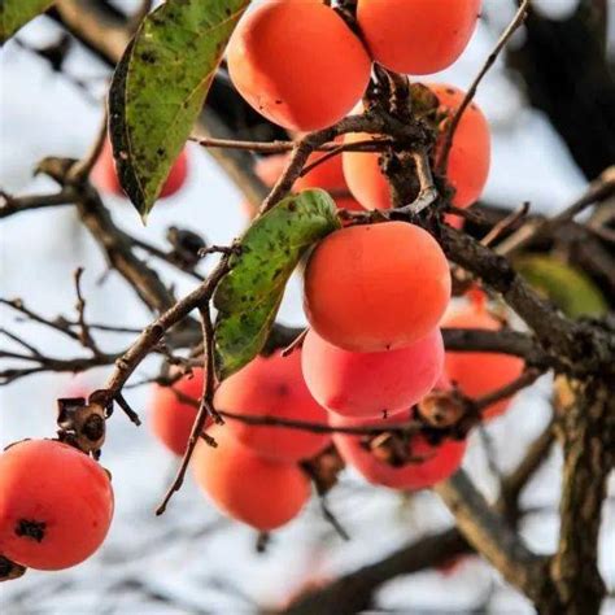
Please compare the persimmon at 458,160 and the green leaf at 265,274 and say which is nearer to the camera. The green leaf.
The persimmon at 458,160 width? 2.6in.
